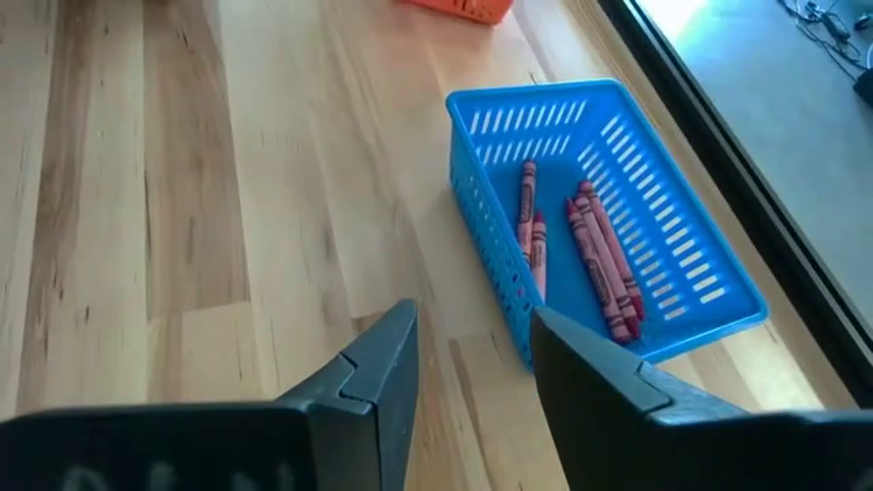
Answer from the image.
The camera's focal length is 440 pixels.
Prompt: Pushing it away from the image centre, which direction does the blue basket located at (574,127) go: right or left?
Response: right

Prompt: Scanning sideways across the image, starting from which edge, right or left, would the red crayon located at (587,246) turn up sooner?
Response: right

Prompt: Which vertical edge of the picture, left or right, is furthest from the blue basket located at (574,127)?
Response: left

